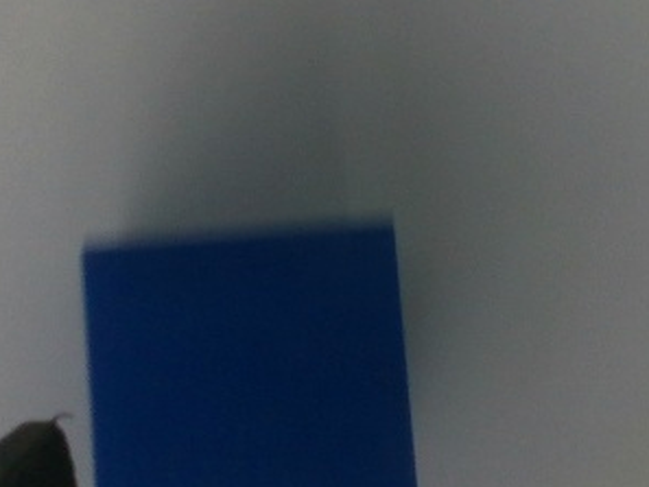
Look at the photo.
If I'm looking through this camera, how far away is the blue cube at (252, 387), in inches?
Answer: 6.2 inches.
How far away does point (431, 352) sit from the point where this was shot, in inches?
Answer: 8.5 inches.
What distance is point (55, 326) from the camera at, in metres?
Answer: 0.208 metres.
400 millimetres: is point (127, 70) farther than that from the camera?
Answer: No.
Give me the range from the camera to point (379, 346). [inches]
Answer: 6.4 inches.
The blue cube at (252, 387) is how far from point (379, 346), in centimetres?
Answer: 2.2 centimetres.
